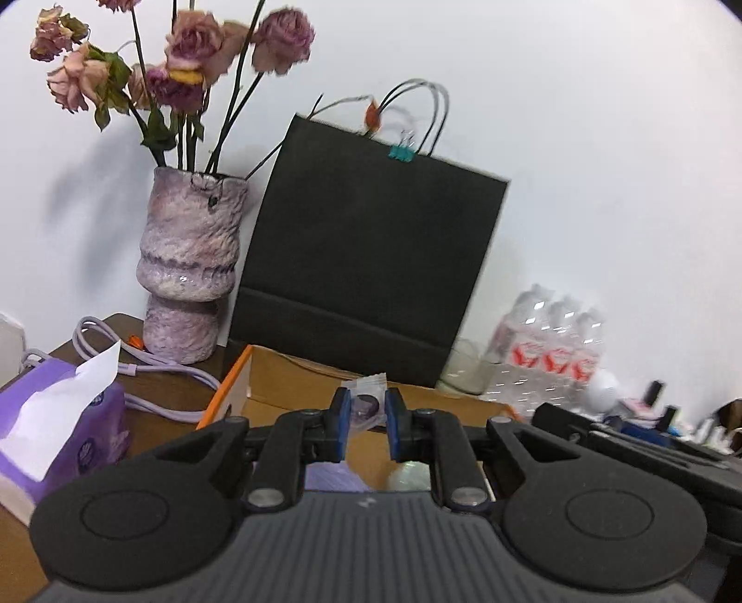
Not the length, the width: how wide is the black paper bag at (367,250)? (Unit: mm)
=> I'd say 245 millimetres.
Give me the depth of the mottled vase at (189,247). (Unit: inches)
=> Depth: 13.4 inches.
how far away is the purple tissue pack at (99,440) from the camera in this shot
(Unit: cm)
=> Estimated at 18.9 centimetres.
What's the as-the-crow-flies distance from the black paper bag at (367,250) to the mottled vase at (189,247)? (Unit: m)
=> Somewhere around 0.197 metres.
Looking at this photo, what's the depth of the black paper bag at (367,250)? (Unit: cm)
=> Depth: 36.9 centimetres.
